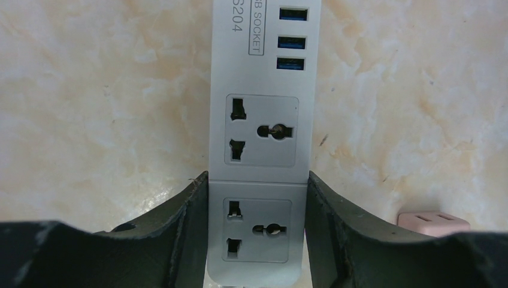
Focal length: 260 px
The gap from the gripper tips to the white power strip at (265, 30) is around 7.8 cm.
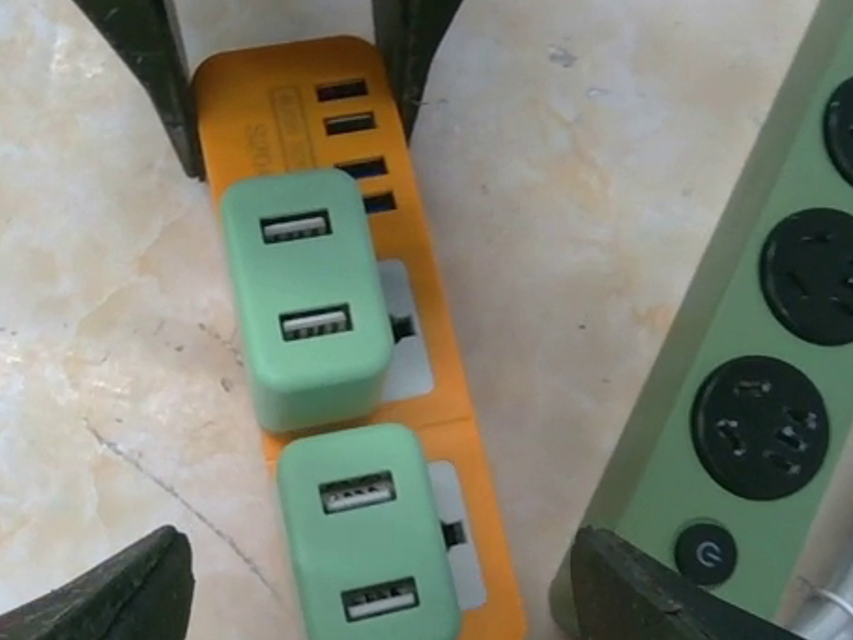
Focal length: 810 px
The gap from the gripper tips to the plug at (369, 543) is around 0.8 cm.
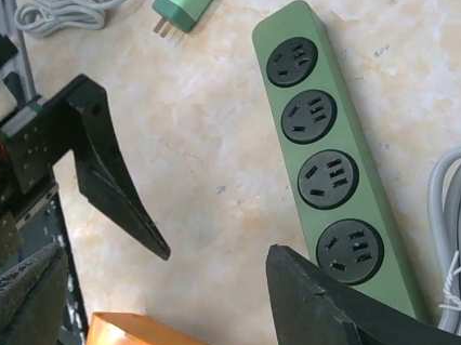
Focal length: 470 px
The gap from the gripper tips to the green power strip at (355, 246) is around 14.1 cm.
